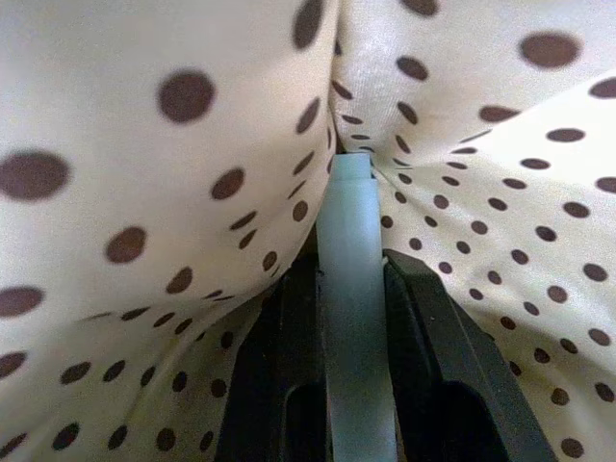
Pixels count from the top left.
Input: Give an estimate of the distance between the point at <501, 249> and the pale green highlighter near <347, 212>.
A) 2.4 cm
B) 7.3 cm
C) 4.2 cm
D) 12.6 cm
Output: C)
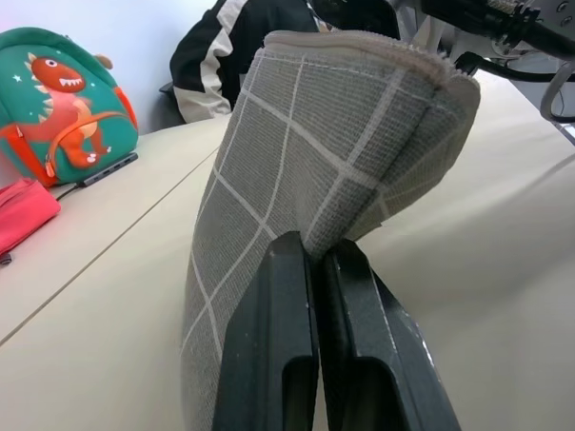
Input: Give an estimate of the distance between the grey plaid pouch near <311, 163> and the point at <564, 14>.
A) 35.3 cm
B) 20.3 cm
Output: B)
